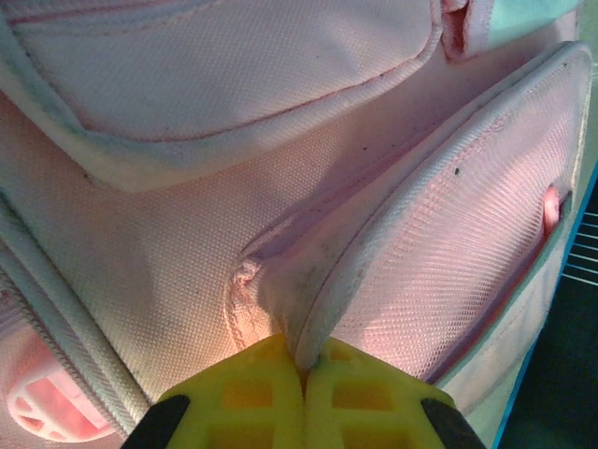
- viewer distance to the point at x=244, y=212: 0.103 m
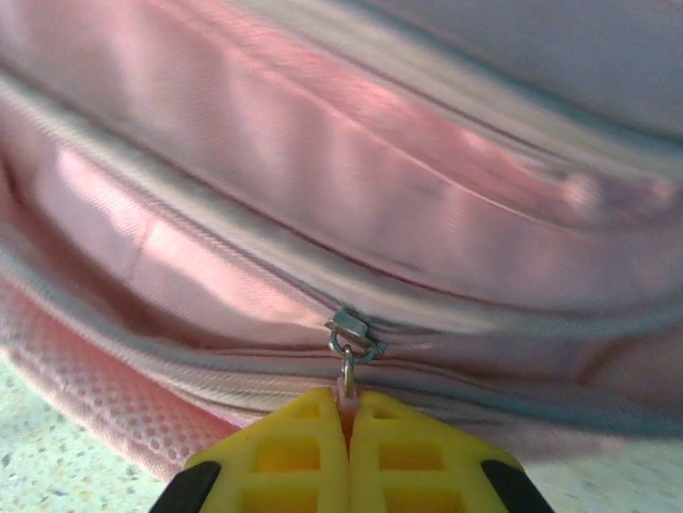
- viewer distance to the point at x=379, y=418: 0.079 m
